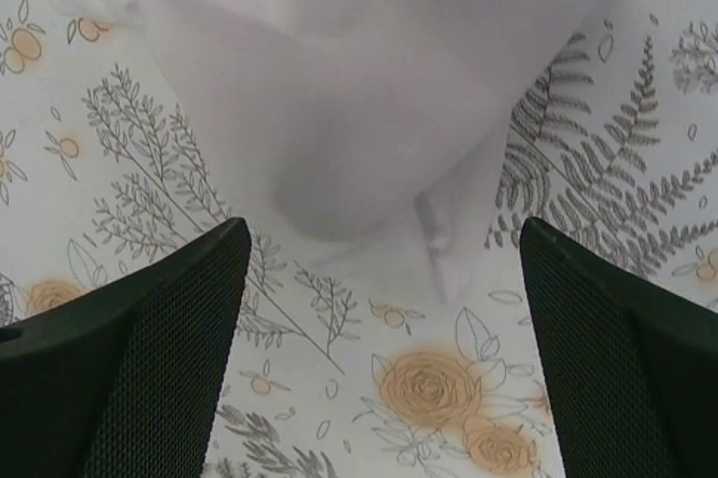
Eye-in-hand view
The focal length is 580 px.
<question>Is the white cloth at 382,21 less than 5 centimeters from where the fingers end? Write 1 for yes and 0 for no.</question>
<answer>0</answer>
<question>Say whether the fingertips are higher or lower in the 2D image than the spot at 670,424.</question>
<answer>higher</answer>
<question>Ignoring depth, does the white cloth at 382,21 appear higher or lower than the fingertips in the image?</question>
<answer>higher</answer>
